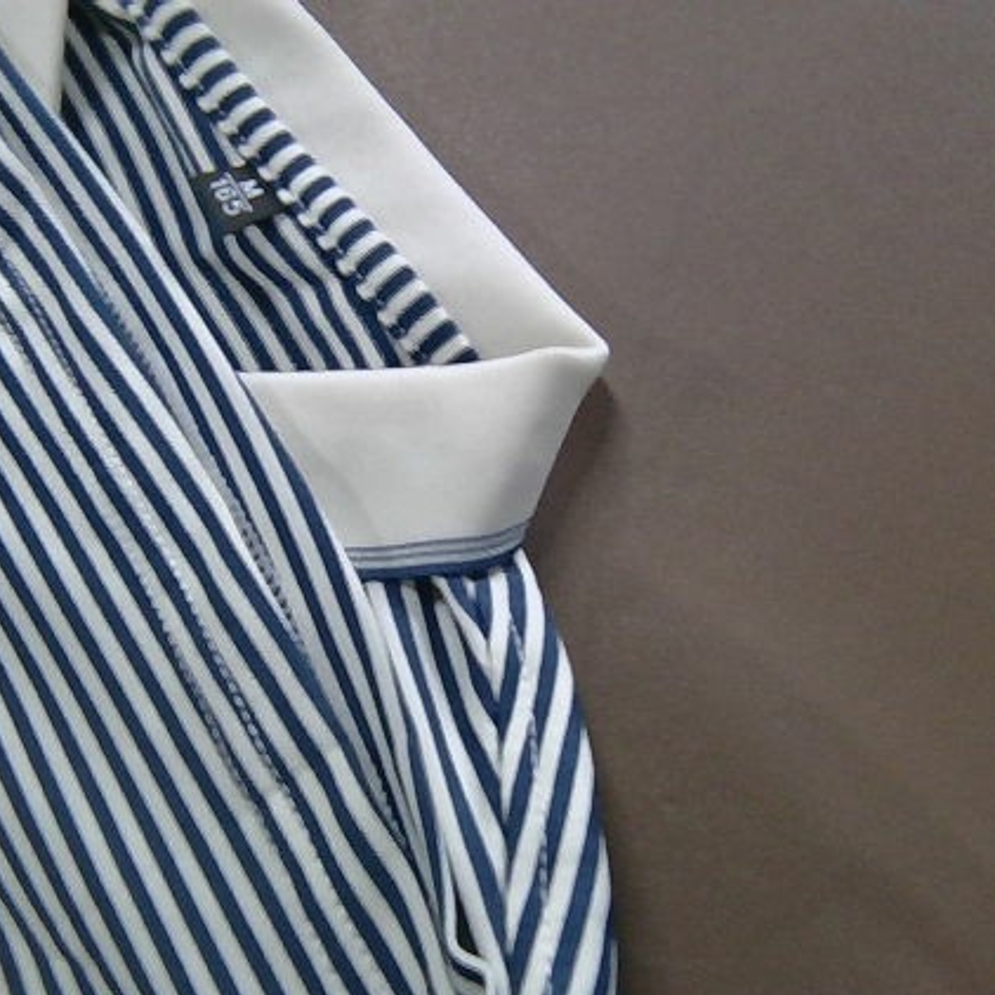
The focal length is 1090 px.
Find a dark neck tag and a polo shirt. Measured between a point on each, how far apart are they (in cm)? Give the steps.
Dark neck tag: pixel (239, 199), depth ≈ 22.3 cm
Polo shirt: pixel (133, 765), depth ≈ 20.0 cm
Offset across the image ≈ 11.3 cm
Depth offset = 22.3 − 20.0 = 2.3 cm
Distance = √(offset across the image² + depth offset²) = √(11.3² + 2.3²) = 11.5 cm
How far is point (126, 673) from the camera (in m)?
0.203
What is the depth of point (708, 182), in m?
0.217
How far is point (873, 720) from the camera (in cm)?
19.7
